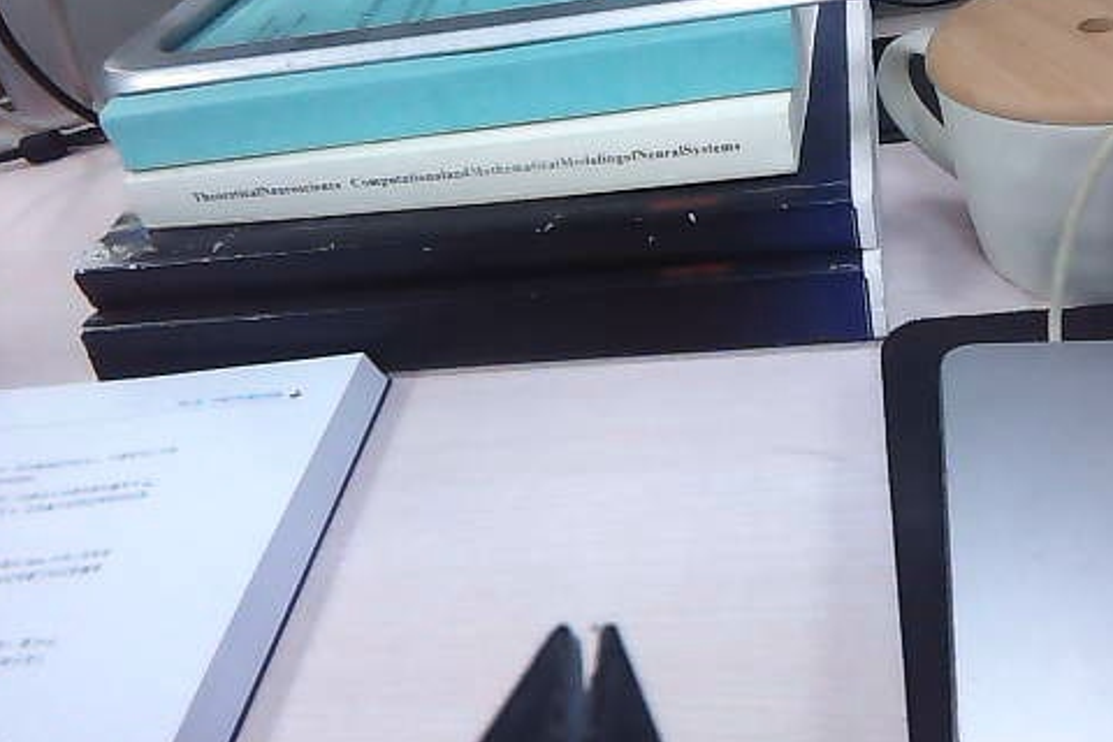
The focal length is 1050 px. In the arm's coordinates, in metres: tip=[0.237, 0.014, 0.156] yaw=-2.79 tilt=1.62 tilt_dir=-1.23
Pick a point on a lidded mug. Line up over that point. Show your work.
Lidded mug: pixel (1074, 140)
Spot straight below the gripper: below the image
Gap right in the image ≈ 0.102 m
Gap up in the image ≈ 0.212 m
Image right, in the arm's axes = (cos(yaw), sin(yaw)) = (cos(-2.79), sin(-2.79)) = (-0.939, -0.344)
Image up, in the arm's axes = (-sin(yaw), cos(yaw)) = (0.344, -0.939)
Move = gap right · image right + gap up · image up = 0.102 · (-0.939, -0.344) + 0.212 · (0.344, -0.939) = (-0.023, -0.234) m
New position = tip + move = (0.237, 0.014) + (-0.023, -0.234) = (0.214, -0.220) m
Distance to move = √((-0.023)² + (-0.234)²) = 0.235 m
Lined up already (within 0.02 m)? 0.235 ≥ 0.02, so no
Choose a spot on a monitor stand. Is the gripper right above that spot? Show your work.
Monitor stand: pixel (520, 1)
Spot straight below the gripper: below the image
Gap right in the image ≈ -0.070 m
Gap up in the image ≈ 0.323 m
Image right, in the arm's axes = (cos(yaw), sin(yaw)) = (cos(-2.79), sin(-2.79)) = (-0.939, -0.344)
Image up, in the arm's axes = (-sin(yaw), cos(yaw)) = (0.344, -0.939)
Move = gap right · image right + gap up · image up = -0.070 · (-0.939, -0.344) + 0.323 · (0.344, -0.939) = (0.177, -0.279) m
New position = tip + move = (0.237, 0.014) + (0.177, -0.279) = (0.414, -0.265) m
Distance to move = √(0.177² + (-0.279)²) = 0.330 m
Lined up (within 0.02 m)? 0.330 ≥ 0.02, so no
